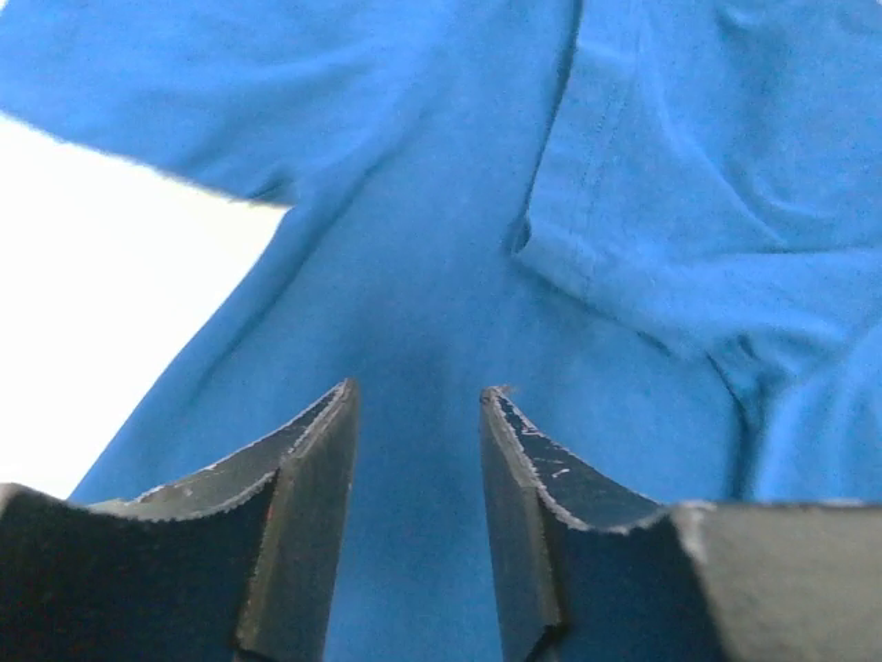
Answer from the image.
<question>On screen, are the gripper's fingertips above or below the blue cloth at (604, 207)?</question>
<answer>Below</answer>
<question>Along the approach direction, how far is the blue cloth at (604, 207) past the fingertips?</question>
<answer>99 mm</answer>
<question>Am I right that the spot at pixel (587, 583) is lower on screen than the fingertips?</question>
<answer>Yes</answer>
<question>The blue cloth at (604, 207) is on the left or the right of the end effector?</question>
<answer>Right</answer>
